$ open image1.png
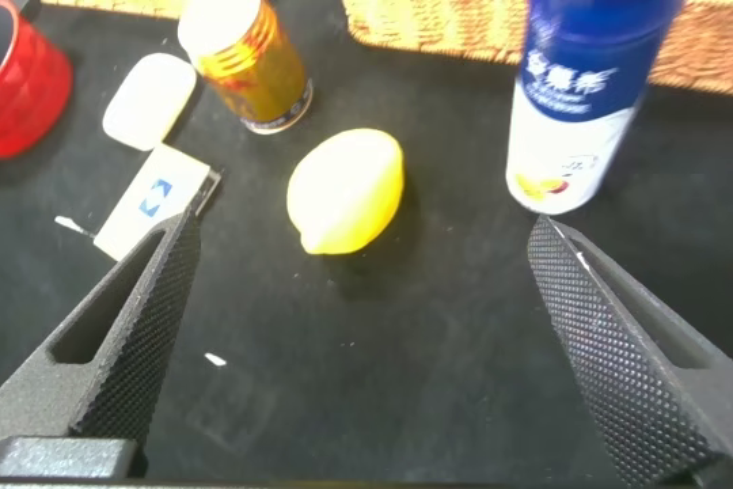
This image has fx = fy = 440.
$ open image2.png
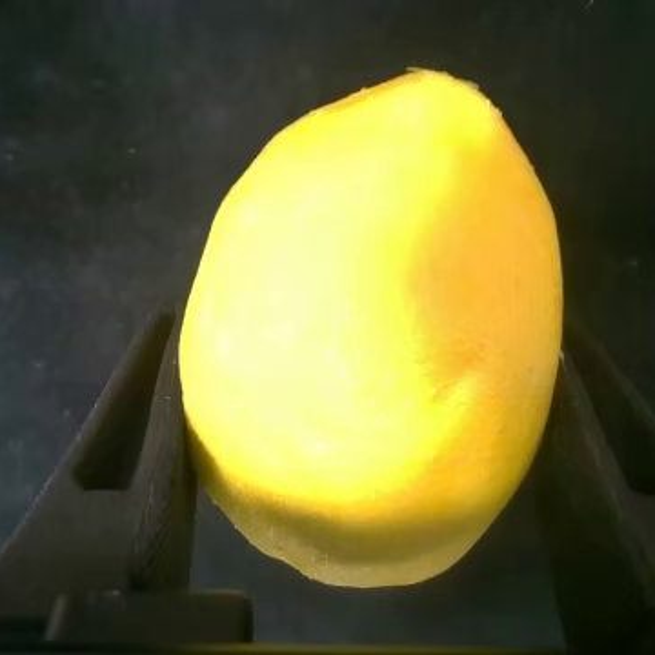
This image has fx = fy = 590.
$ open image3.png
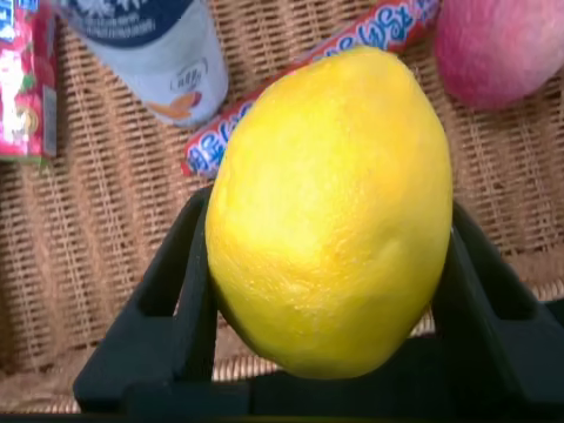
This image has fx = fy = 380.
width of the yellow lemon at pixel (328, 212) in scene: 6 cm
